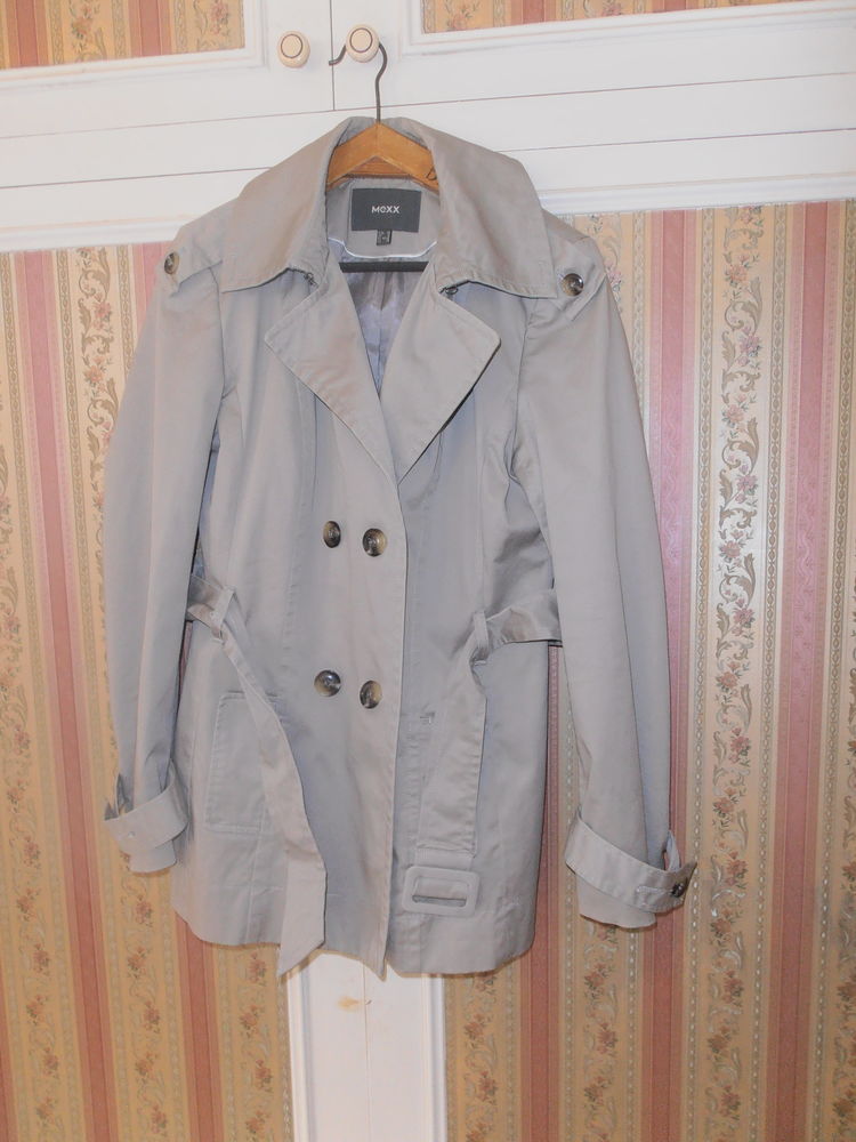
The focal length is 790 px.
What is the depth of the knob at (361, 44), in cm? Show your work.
Edge pixels: (362, 25), (362, 63)
Physical size ≈ 3.7 cm
Size in the image = 63 − 25 = 38 px
Depth = focal length × physical size / size in the image = 790 × 3.7 / 38 = 76.9 cm
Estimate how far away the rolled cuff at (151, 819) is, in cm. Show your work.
Edge pixels: (117, 846), (182, 792)
Physical size ≈ 9.2 cm
Size in the image = √((182 − 117)² + (846 − 792)²) = 85 px
Depth = focal length × physical size / size in the image = 790 × 9.2 / 85 = 85.5 cm
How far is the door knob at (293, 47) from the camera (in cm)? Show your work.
Edge pixels: (293, 31), (293, 68)
Physical size ≈ 3.7 cm
Size in the image = 68 − 31 = 37 px
Depth = focal length × physical size / size in the image = 790 × 3.7 / 37 = 79.0 cm
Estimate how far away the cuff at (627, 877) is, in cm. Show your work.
Edge pixels: (566, 864), (694, 865)
Physical size ≈ 12.9 cm
Size in the image = √((694 − 566)² + (865 − 864)²) = 128 px
Depth = focal length × physical size / size in the image = 790 × 12.9 / 128 = 79.6 cm
